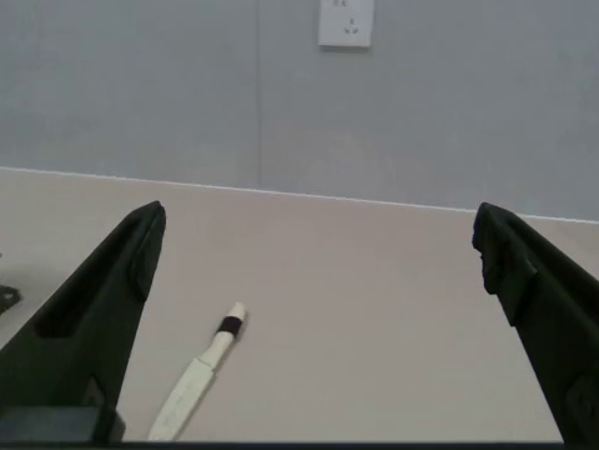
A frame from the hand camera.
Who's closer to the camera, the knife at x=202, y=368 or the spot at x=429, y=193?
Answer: The knife at x=202, y=368
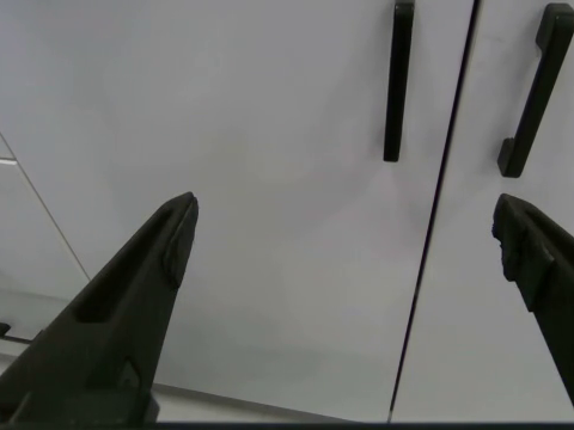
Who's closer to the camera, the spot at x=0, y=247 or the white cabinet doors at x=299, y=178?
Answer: The white cabinet doors at x=299, y=178
